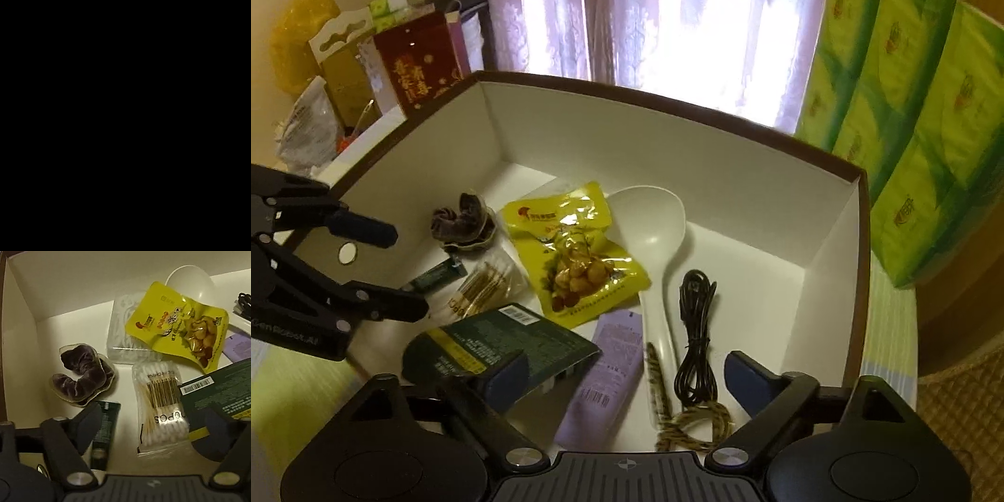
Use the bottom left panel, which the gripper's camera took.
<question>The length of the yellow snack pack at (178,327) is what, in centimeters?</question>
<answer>10.2 centimetres.</answer>
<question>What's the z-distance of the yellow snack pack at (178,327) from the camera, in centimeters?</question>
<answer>24.9 centimetres.</answer>
